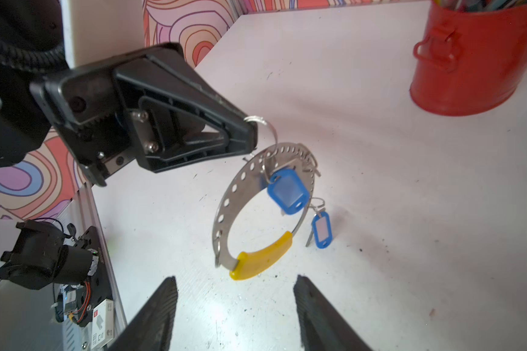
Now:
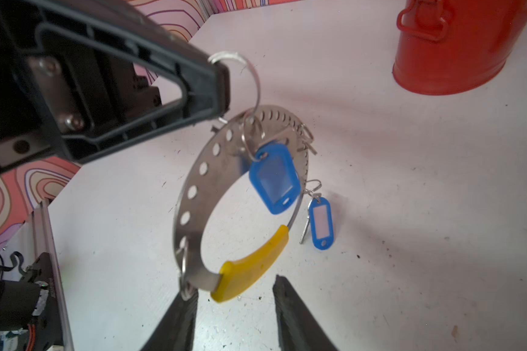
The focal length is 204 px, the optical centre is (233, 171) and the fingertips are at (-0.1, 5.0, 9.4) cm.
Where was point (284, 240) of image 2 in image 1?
[288, 243]
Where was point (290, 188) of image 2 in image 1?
[300, 196]
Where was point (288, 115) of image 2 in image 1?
[298, 147]
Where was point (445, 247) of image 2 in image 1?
[433, 249]
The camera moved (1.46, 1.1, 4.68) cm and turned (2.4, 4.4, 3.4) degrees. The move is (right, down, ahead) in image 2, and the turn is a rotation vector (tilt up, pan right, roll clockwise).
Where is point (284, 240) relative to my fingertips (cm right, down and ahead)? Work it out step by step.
Same point in image 1: (288, 243)
Lens distortion: small
With the camera's turn undone = (288, 243) rotated by (-2.4, -4.4, -3.4) degrees = (277, 248)
Parallax in y = 248 - 240 = 8 px, too small to triangulate
Depth by eye ~ 12.0 cm
Right of the camera ~ 3.1 cm
Down from the camera ~ 3.8 cm
Offset = (right, down, depth) - fingertips = (3.1, 3.8, 12.0) - (-0.1, 5.0, 9.4) = (3.2, -1.2, 2.6) cm
Between the fingers? no
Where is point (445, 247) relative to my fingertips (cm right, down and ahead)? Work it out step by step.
Same point in image 1: (433, 249)
Lens distortion: small
With the camera's turn undone = (433, 249) rotated by (-2.4, -4.4, -3.4) degrees = (411, 242)
Parallax in x = 411 - 445 = -34 px
Pixels from centre = 411 - 233 = 178 px
Depth = (focal length * move right - pixels from centre * move ahead) / parallax = (204 * 1.46 - 178 * 4.68) / (-34) = (297.84 - 833.04) / (-34) = -535.2 / (-34) = 15.7 cm
Right of the camera ~ 16.5 cm
Down from the camera ~ 5.5 cm
Offset = (right, down, depth) - fingertips = (16.5, 5.5, 15.7) - (-0.1, 5.0, 9.4) = (16.6, 0.5, 6.3) cm
Between the fingers? no
